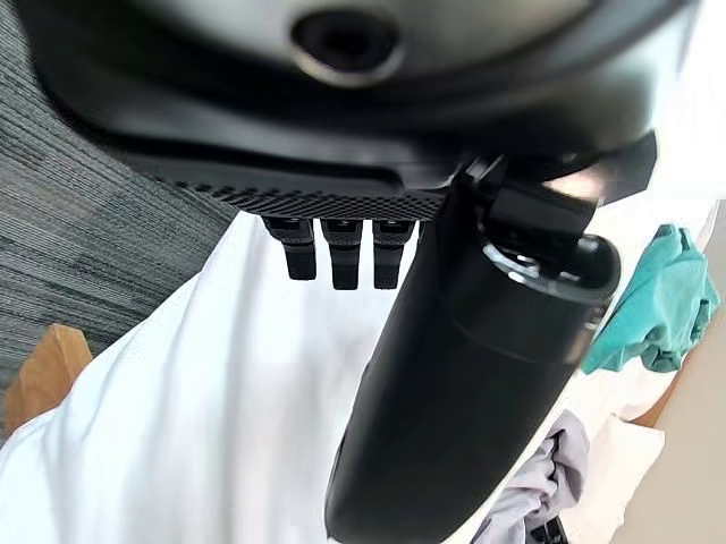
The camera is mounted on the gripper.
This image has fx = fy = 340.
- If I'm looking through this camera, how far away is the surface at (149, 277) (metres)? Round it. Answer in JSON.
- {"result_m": 0.69}
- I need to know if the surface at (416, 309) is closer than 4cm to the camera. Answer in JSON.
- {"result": false}
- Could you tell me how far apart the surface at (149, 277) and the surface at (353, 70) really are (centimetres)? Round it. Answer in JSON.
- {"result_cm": 79}
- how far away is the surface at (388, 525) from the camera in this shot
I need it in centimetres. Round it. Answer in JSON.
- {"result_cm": 8}
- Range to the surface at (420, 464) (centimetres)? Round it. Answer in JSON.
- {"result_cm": 7}
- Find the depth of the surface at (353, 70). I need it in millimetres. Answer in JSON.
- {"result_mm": 44}
